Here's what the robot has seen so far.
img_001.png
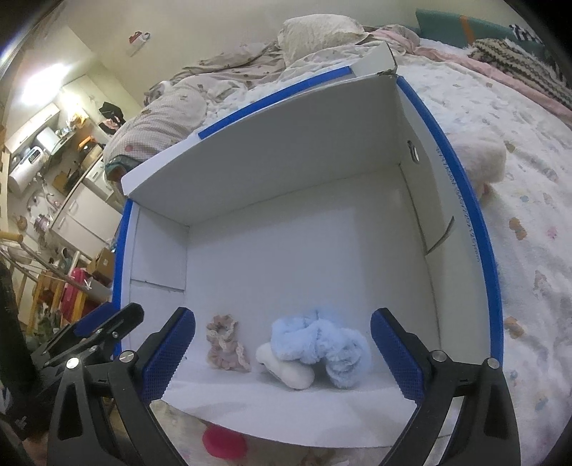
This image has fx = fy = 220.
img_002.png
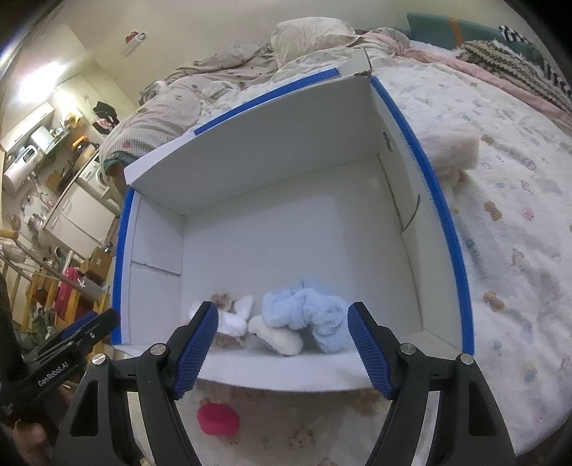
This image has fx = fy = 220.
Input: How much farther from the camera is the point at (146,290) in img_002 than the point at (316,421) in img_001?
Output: 152 mm.
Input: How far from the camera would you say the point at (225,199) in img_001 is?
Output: 278 mm.
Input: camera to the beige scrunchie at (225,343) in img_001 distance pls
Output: 235 mm.
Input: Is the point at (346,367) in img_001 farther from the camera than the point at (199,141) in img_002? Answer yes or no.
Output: No.
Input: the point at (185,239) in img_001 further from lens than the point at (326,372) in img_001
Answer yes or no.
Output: Yes.
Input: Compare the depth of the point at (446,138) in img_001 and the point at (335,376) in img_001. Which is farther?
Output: The point at (335,376) in img_001.
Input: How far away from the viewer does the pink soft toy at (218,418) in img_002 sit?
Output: 185 mm.
